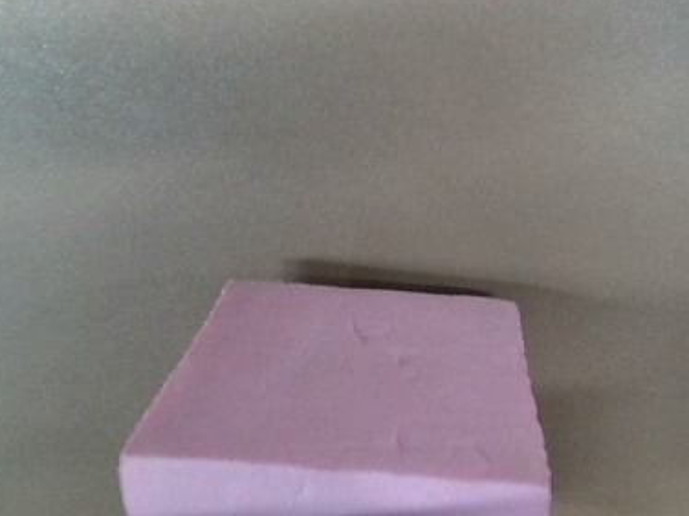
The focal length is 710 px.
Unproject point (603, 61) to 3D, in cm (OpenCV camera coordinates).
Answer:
(5.3, -4.0, 13.8)

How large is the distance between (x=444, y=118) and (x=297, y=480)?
0.08m

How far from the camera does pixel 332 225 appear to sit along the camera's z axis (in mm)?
164

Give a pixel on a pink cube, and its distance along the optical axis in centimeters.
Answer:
(343, 427), 10.6 centimeters

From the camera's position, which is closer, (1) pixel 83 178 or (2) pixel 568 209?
(2) pixel 568 209

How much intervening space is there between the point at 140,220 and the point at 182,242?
0.037 ft

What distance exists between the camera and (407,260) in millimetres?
163

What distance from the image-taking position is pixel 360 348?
0.413 feet

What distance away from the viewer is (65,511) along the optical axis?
21.3cm

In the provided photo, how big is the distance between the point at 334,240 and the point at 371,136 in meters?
0.03

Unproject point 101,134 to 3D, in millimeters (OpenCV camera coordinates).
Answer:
(-56, -29, 168)

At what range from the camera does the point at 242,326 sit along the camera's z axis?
13.2 cm

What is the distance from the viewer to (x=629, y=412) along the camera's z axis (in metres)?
0.16

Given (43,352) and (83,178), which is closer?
(83,178)

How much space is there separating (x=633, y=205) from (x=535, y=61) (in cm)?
3.7

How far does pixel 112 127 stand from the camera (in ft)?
0.55

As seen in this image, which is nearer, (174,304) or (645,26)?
(645,26)

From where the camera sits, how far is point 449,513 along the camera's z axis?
0.10 m
